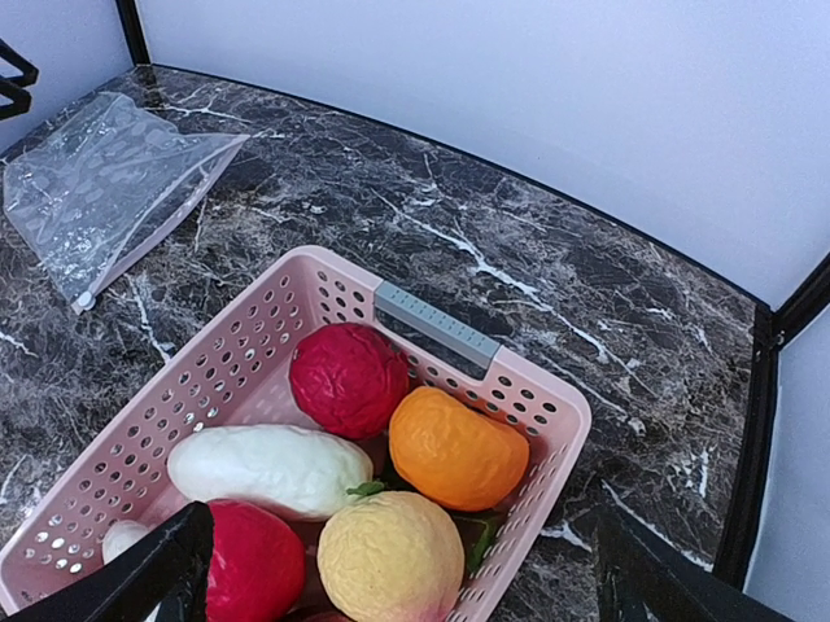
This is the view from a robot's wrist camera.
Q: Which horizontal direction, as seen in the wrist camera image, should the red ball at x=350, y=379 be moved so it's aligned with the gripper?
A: Right.
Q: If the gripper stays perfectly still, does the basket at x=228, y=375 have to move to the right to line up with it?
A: Yes.
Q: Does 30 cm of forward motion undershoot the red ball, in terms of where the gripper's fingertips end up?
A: No.
